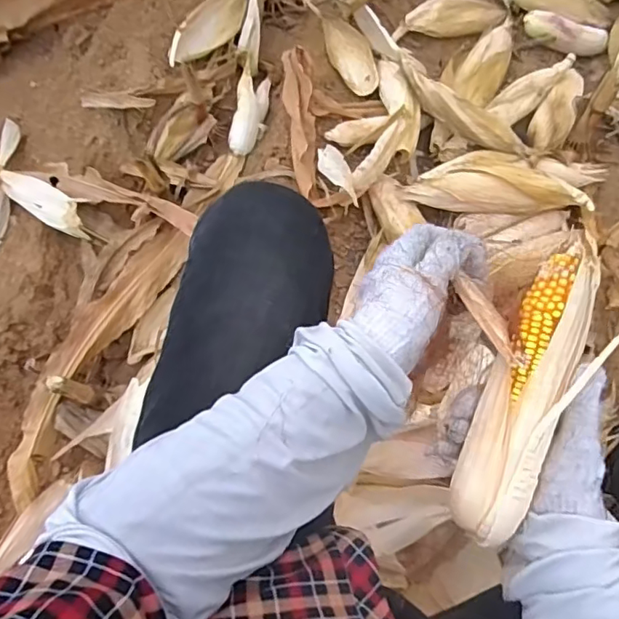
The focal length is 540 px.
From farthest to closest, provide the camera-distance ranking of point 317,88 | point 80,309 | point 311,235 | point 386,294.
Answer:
point 317,88, point 80,309, point 311,235, point 386,294

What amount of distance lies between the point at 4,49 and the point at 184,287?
0.936 meters

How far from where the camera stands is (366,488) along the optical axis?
2.465ft

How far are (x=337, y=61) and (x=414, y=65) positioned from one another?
0.522 feet

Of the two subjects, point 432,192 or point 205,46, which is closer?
point 432,192

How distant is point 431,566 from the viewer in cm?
69.1

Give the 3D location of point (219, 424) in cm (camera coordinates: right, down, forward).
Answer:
(-6.1, 7.7, 37.3)

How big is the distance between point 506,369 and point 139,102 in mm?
825

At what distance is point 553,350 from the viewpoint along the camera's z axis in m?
0.402

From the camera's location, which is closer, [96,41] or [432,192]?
[432,192]

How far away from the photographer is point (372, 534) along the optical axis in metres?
0.696

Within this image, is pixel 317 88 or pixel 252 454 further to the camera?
pixel 317 88

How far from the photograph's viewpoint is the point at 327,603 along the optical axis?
1.219ft

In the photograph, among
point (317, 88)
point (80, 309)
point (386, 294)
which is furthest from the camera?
point (317, 88)

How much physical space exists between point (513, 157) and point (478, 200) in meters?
0.124

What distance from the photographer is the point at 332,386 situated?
384mm

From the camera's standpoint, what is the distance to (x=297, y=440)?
376mm

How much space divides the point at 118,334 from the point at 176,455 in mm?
590

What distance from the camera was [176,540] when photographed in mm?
332

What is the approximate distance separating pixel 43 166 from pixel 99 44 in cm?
29.0

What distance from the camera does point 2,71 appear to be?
1079 millimetres

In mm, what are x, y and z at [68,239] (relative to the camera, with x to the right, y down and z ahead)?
(-407, -119, 930)

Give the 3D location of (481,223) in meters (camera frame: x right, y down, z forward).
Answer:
(0.297, -0.148, 0.920)
